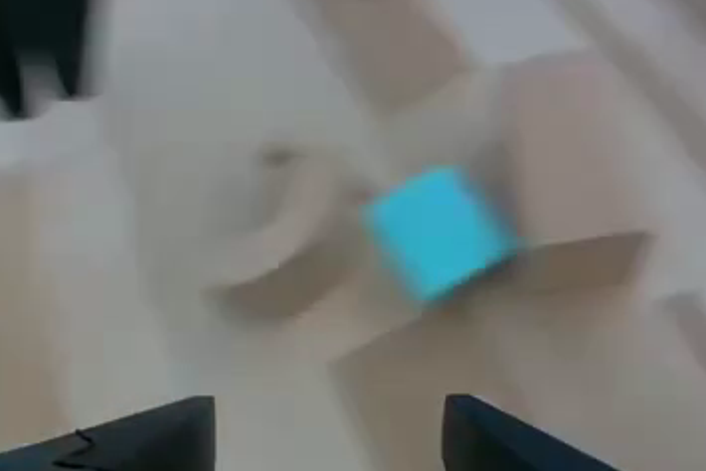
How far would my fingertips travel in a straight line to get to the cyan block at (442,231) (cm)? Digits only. 9.7
